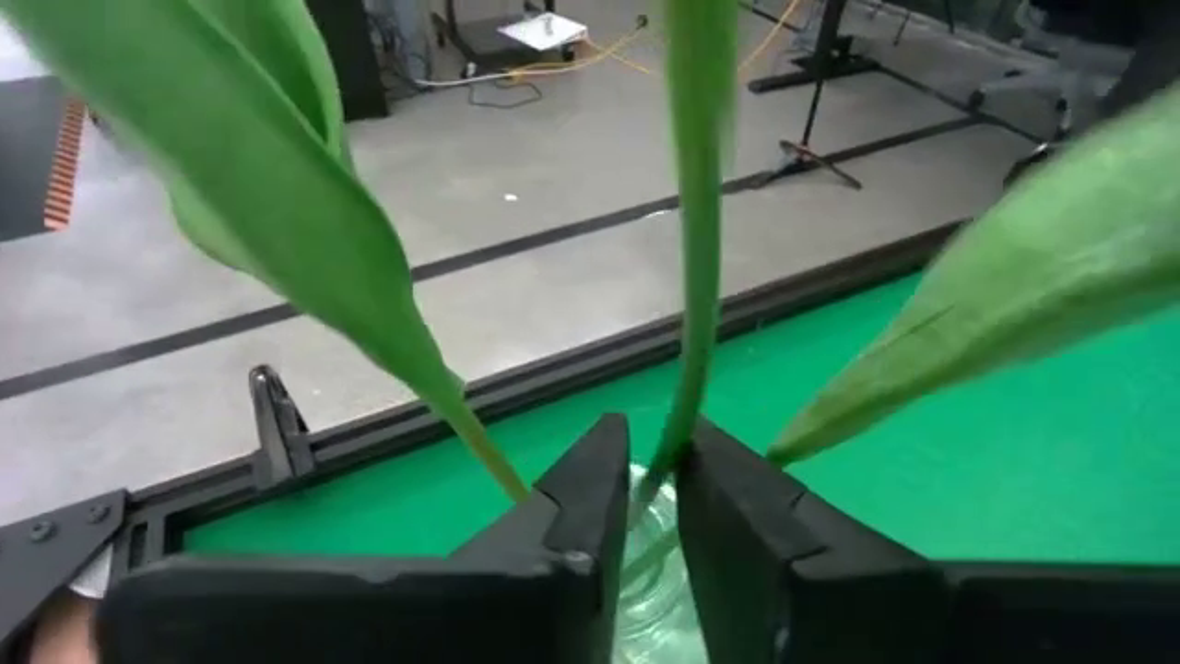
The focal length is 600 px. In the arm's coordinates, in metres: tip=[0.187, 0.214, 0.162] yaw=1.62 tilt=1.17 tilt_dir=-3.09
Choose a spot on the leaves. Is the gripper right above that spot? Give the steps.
Leaves: pixel (297, 168)
Where the gripper would land: below the picture
Gap right in the picture ≈ -0.044 m
Gap up in the picture ≈ -0.005 m (measured parallel to the ground, though from here the point appears above the landing spot)
Picture right, in the arm's axes = (cos(yaw), sin(yaw)) = (cos(1.62), sin(1.62)) = (-0.049, 0.999)
Picture up, in the arm's axes = (-sin(yaw), cos(yaw)) = (-0.999, -0.049)
Move = gap right × picture right + gap up × picture up = -0.044 × (-0.049, 0.999) + (-0.005) × (-0.999, -0.049) = (0.007, -0.044) m
Goal = tip + move = (0.187, 0.214) + (0.007, -0.044) = (0.194, 0.170) m
Distance to move = √(0.007² + (-0.044)²) = 0.045 m
Lined up (within 0.02 m)? 0.045 ≥ 0.02, so no
